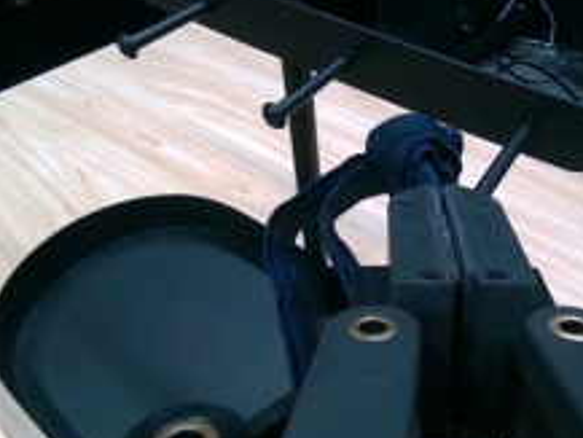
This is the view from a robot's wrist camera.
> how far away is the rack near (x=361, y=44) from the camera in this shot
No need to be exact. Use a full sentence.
Along the camera's viewing axis, the rack near (x=361, y=44) is 19 centimeters out.
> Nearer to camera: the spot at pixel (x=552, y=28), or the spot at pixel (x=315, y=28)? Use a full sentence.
Weighing the spot at pixel (x=552, y=28) against the spot at pixel (x=315, y=28) for camera distance, the nearer is the spot at pixel (x=315, y=28).
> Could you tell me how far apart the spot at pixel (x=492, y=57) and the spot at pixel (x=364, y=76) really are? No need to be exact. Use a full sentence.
Measured point to point, the spot at pixel (x=492, y=57) and the spot at pixel (x=364, y=76) are 174 centimeters apart.
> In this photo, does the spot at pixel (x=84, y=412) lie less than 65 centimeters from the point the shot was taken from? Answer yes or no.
Yes
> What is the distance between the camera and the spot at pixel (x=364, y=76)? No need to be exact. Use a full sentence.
The photo places the spot at pixel (x=364, y=76) at a depth of 20 centimeters.
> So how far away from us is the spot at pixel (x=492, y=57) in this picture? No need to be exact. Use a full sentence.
The estimated depth of the spot at pixel (x=492, y=57) from the camera is 176 centimeters.
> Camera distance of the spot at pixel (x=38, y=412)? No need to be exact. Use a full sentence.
The estimated depth of the spot at pixel (x=38, y=412) from the camera is 31 centimeters.
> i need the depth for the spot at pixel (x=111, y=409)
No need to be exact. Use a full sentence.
In this image, the depth of the spot at pixel (x=111, y=409) is roughly 32 centimeters.
